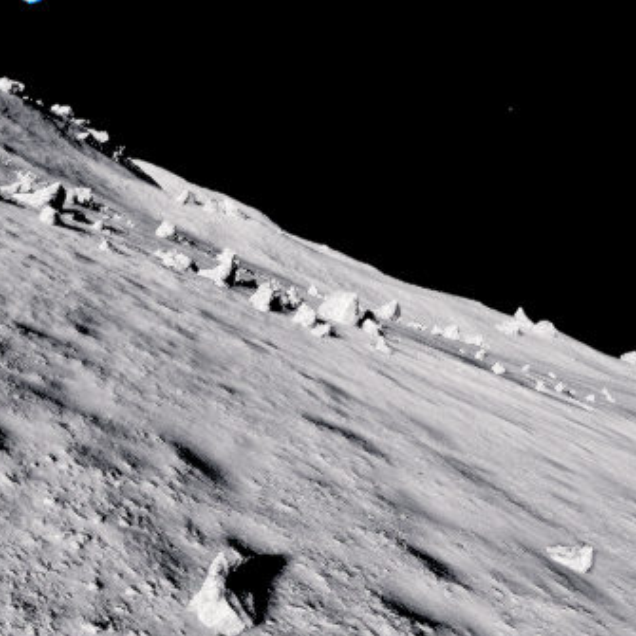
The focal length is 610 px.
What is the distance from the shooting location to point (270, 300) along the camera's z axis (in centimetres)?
1775

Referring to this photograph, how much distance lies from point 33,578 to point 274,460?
11.5 ft

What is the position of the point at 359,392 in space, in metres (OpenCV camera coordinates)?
(0.77, 1.36, 11.84)

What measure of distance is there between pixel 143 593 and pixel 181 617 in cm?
28

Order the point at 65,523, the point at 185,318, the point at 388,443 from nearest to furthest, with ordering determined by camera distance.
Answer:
the point at 65,523 < the point at 388,443 < the point at 185,318

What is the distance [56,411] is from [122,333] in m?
3.85

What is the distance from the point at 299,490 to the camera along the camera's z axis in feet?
20.9

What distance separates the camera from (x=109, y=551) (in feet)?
13.5

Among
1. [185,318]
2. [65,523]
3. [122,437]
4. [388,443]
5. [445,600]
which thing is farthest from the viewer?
[185,318]

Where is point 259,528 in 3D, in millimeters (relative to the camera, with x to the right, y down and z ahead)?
(-504, 1723, 5250)

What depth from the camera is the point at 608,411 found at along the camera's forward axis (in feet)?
69.8

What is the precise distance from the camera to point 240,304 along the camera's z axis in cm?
1736

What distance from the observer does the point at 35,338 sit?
7.70 meters

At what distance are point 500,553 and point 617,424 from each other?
14.6 m

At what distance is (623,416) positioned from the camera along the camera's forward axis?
21.2 meters

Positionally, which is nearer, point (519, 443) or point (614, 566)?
point (614, 566)

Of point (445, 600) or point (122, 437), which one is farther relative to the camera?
point (122, 437)

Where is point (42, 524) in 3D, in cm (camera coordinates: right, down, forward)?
(-182, 134, 409)

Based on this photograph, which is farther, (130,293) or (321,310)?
(321,310)

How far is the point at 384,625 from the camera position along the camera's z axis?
15.2 feet

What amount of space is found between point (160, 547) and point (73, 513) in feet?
2.16

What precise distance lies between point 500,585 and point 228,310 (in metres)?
10.9

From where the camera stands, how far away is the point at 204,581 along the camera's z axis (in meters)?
4.22
